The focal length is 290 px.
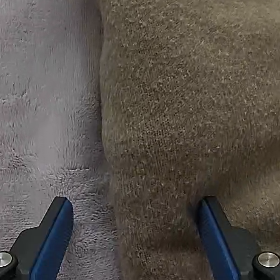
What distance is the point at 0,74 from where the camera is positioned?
12.8 cm

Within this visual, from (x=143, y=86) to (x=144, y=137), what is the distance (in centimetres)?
1.8

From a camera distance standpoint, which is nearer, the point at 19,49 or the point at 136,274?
the point at 136,274

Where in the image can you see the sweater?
(209, 51)

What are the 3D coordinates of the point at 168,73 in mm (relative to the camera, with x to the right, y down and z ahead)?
(11, -24, 104)

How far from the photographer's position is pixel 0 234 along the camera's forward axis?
116 mm

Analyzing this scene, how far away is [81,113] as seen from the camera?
13.3 cm

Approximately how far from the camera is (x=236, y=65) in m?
0.114

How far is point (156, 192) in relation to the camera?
106 mm

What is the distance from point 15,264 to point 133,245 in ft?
0.163

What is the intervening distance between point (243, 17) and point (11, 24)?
115mm

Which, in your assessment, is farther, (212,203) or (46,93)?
(46,93)

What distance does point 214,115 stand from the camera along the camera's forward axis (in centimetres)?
10.8

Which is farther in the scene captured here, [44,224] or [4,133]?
[4,133]

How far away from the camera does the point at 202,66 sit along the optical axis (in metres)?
0.108

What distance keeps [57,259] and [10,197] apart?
0.153 ft

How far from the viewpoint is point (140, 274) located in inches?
4.27

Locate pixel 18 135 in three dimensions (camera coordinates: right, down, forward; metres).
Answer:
(-0.056, -0.002, 0.127)
